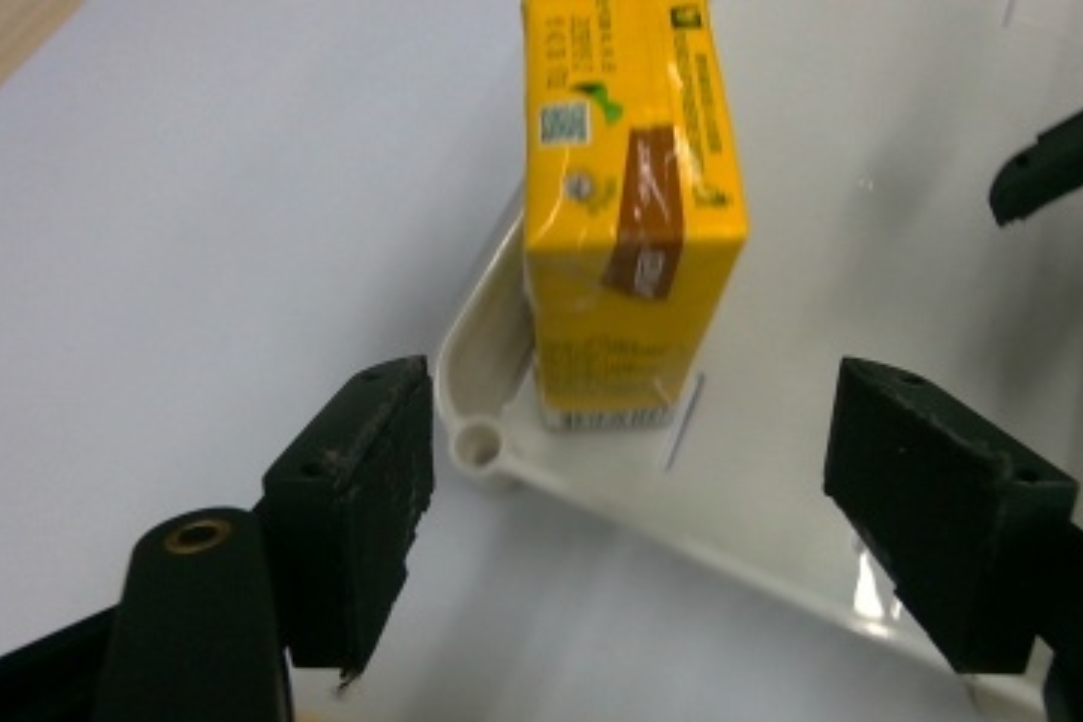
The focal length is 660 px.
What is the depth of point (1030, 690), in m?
0.165
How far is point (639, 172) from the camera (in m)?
0.120
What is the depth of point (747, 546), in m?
0.202
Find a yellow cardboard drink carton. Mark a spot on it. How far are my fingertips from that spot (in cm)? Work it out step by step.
Where the fingertips would meet: at (630, 404), depth ≈ 11.4 cm
Yellow cardboard drink carton: at (633, 188), depth ≈ 11.9 cm
Forward = object depth − fingertip depth = 11.9 − 11.4 = 0.5 cm
Right of the fingertips ≈ 0.1 cm
Down from the fingertips ≈ -3.9 cm
Distance = √(forward² + right² + down²) = √(0.5² + 0.1² + (-3.9)²) = 3.9 cm
